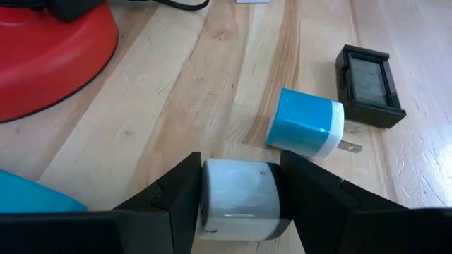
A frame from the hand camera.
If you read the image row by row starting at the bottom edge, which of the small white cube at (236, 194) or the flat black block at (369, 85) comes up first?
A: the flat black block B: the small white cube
B: the small white cube
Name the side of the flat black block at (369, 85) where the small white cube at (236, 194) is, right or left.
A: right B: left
B: left
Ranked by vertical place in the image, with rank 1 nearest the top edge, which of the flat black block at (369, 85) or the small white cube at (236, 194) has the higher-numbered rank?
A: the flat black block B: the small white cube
B: the small white cube
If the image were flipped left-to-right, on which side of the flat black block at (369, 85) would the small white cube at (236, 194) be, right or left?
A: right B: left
A: right
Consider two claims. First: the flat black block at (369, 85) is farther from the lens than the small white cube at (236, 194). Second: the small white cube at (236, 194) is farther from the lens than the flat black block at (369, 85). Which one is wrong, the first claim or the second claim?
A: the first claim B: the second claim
B: the second claim
